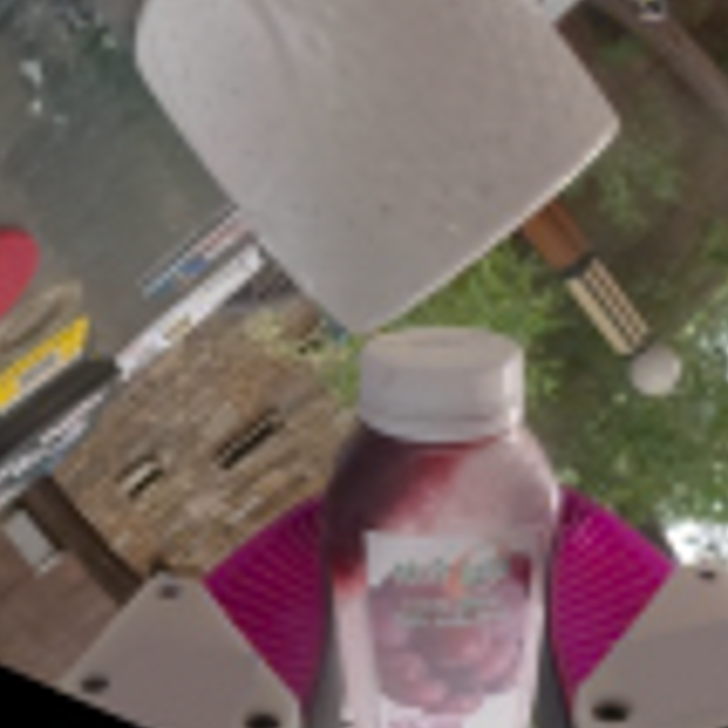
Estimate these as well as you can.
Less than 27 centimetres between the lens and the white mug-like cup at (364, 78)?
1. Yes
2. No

1.

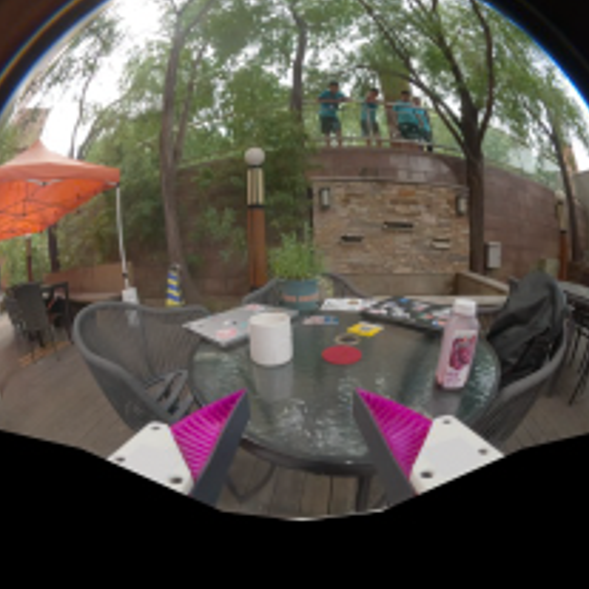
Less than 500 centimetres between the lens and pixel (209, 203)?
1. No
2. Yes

2.

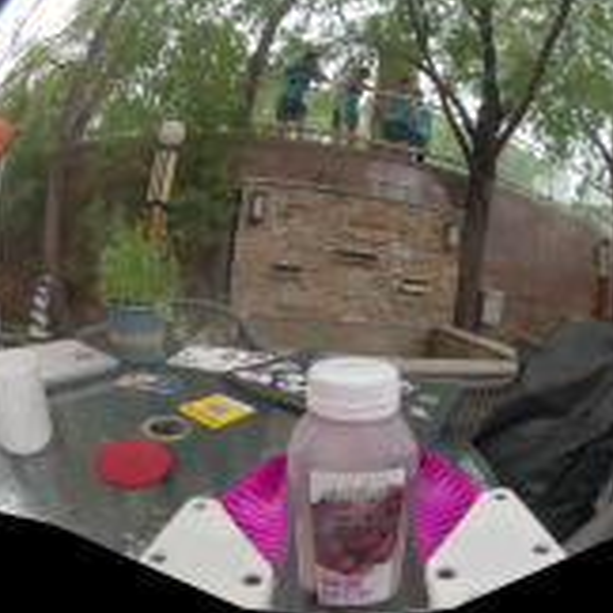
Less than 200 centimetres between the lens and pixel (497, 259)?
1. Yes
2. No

2.

